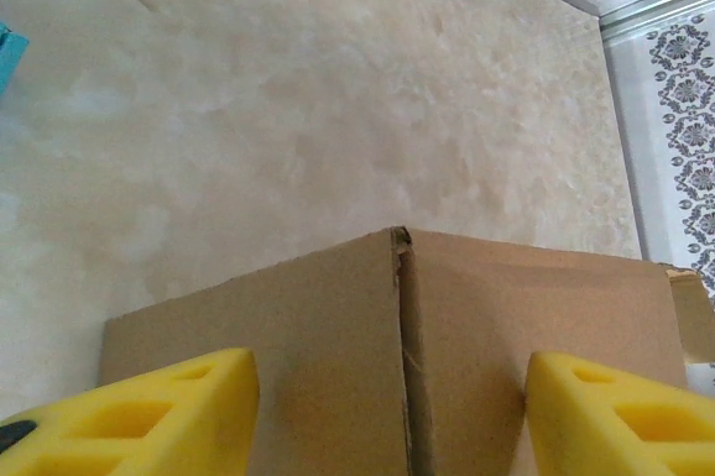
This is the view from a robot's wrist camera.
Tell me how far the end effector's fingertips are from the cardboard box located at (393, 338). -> 1.7 centimetres
